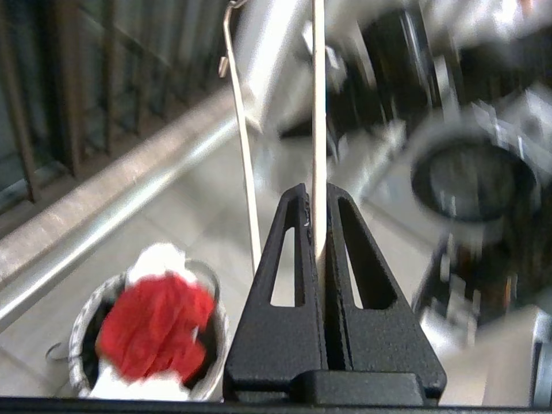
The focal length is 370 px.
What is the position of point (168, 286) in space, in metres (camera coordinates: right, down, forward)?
(-0.262, 0.193, 0.910)

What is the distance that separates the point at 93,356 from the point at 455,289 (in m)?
0.811

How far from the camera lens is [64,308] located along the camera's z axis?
1212mm

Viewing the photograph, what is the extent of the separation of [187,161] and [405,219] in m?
1.038

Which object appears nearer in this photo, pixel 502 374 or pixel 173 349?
pixel 502 374

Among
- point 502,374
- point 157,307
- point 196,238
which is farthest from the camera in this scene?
point 196,238

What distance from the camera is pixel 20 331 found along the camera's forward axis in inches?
44.07

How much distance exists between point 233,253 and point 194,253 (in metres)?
0.167

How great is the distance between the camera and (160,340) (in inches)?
33.28

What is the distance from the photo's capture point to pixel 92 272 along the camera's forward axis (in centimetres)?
127.1

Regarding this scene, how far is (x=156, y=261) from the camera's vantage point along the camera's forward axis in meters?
0.987

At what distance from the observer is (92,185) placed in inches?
46.24

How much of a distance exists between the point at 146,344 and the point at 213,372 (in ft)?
0.601

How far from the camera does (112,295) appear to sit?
0.956 m

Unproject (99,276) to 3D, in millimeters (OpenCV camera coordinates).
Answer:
(-614, 243, 1305)

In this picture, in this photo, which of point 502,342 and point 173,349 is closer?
point 502,342

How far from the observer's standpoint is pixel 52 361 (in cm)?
111.4

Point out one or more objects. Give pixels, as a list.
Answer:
- wire (319, 115)
